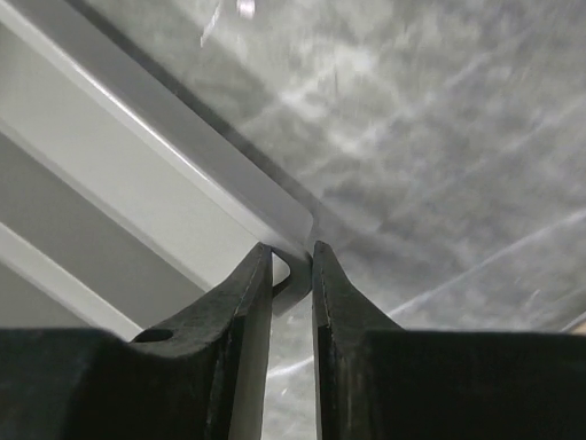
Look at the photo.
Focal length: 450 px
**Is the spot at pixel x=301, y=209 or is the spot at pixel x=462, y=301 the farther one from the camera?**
the spot at pixel x=462, y=301

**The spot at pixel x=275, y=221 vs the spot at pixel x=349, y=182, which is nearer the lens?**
the spot at pixel x=275, y=221

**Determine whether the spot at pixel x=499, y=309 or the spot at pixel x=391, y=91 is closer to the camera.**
the spot at pixel x=391, y=91

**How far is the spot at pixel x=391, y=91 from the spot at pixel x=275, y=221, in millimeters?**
69 mm

